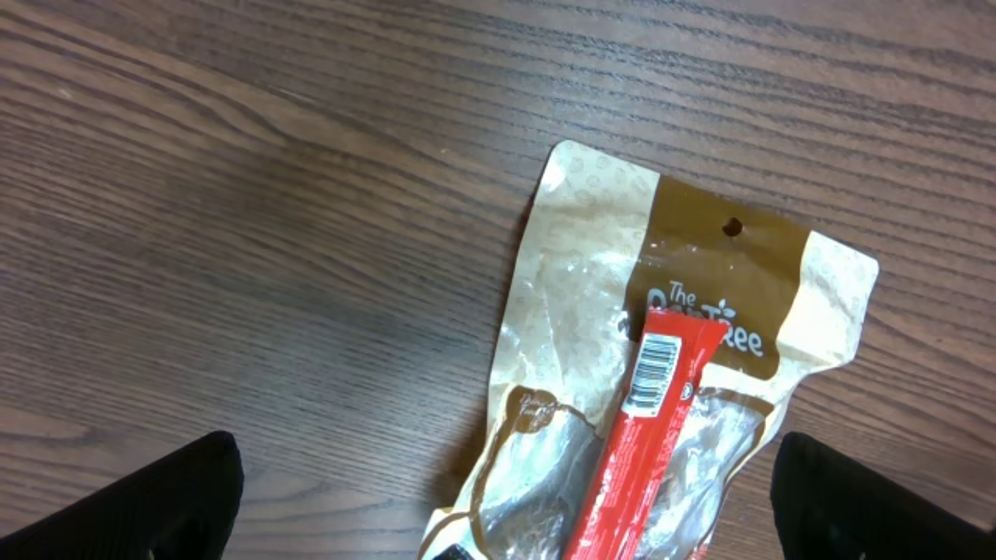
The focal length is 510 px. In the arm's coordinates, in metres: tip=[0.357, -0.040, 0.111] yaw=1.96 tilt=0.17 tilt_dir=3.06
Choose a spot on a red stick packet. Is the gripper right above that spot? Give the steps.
Red stick packet: pixel (679, 343)
Spot straight below the gripper: (475, 277)
Offset right in the image ≈ 0.074 m
Offset up in the image ≈ -0.015 m
Image right, in the arm's axes = (cos(yaw), sin(yaw)) = (cos(1.96), sin(1.96)) = (-0.379, 0.925)
Image up, in the arm's axes = (-sin(yaw), cos(yaw)) = (-0.925, -0.379)
Move = offset right · image right + offset up · image up = 0.074 · (-0.379, 0.925) + (-0.015) · (-0.925, -0.379) = (-0.014, 0.074) m
New position = tip + move = (0.357, -0.040) + (-0.014, 0.074) = (0.343, 0.034) m
Length of the move = √((-0.014)² + 0.074²) = 0.075 m
Lined up (within 0.02 m)? 0.075 ≥ 0.02, so no
